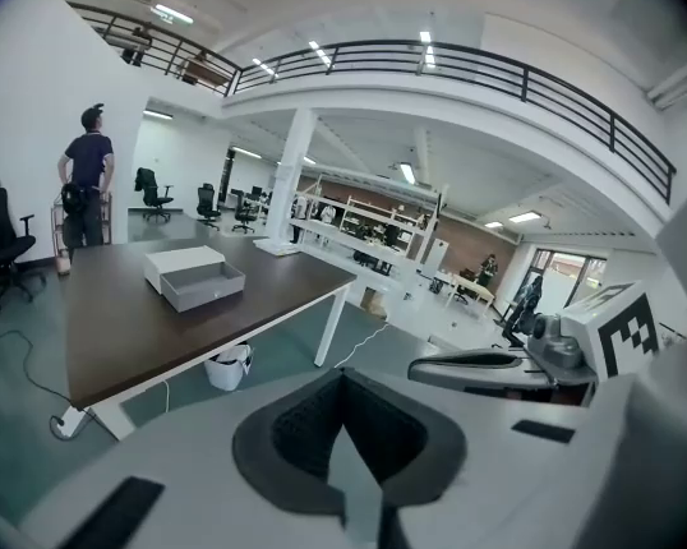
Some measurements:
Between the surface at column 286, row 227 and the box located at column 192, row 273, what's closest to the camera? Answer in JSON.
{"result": "box located at column 192, row 273"}

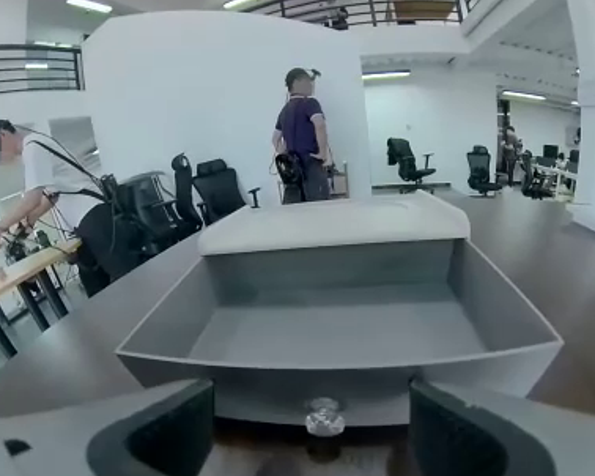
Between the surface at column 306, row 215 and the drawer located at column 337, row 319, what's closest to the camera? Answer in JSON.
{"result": "drawer located at column 337, row 319"}

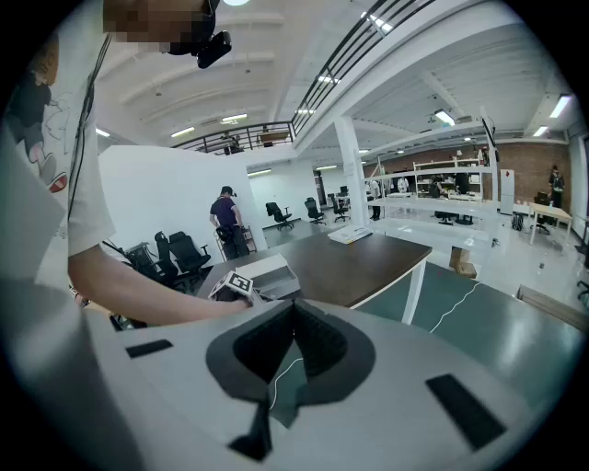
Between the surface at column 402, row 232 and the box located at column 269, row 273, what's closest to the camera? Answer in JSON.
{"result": "box located at column 269, row 273"}

